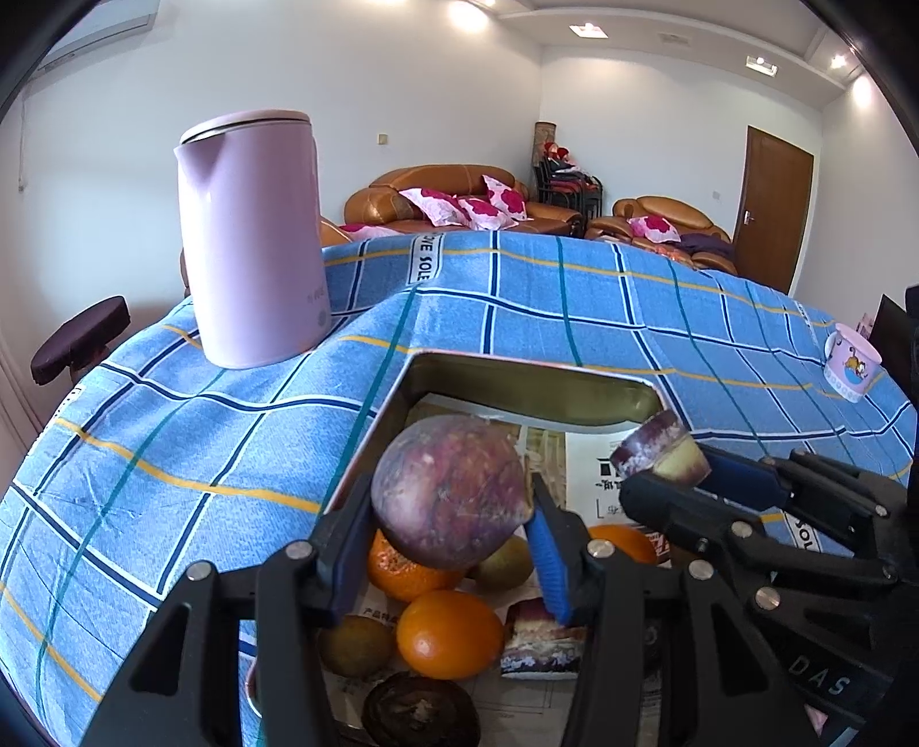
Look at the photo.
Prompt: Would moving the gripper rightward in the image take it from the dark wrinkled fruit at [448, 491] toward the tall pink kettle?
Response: No.

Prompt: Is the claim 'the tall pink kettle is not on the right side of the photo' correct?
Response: Yes.

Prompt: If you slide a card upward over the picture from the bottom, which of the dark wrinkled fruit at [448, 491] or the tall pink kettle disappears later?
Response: The tall pink kettle.

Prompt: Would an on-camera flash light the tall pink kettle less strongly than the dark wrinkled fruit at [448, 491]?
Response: Yes.

